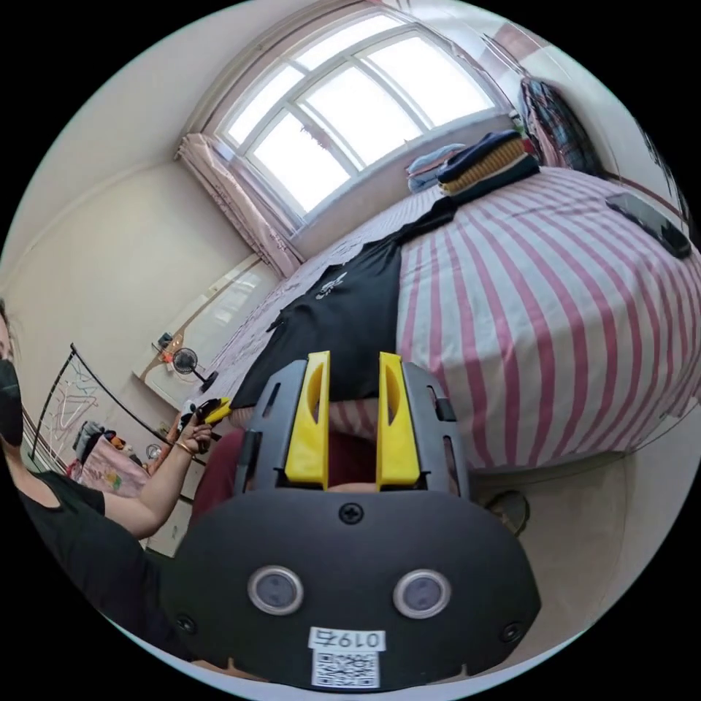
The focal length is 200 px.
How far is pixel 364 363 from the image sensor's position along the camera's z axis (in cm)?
26.8

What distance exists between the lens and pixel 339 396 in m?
0.266

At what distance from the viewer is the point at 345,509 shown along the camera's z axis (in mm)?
46

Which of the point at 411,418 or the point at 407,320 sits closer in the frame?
the point at 411,418

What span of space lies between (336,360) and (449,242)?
31.8 centimetres

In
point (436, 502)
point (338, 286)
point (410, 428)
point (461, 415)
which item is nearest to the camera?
point (436, 502)

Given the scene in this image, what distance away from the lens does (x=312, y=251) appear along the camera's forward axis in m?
2.216

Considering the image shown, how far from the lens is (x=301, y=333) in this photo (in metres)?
0.518

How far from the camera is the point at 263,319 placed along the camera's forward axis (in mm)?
1319

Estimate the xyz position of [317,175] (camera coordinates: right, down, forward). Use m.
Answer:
(-0.400, -1.998, 1.732)

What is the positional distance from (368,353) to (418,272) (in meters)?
0.192

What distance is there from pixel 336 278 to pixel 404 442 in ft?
2.352

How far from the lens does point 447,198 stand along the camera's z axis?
0.471 meters

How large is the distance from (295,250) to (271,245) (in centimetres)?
30.6

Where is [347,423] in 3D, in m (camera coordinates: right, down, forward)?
(-0.007, 0.089, 0.263)

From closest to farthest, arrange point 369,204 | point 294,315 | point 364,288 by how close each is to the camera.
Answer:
point 364,288 → point 294,315 → point 369,204

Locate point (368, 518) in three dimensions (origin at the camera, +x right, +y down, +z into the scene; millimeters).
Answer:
(4, 42, 42)

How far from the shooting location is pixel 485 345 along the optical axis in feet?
0.554

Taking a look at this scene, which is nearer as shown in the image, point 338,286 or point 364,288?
point 364,288

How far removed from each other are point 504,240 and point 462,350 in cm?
21.1

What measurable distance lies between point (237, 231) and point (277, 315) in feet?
6.164

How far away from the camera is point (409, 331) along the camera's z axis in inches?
9.89

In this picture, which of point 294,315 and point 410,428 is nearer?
point 410,428
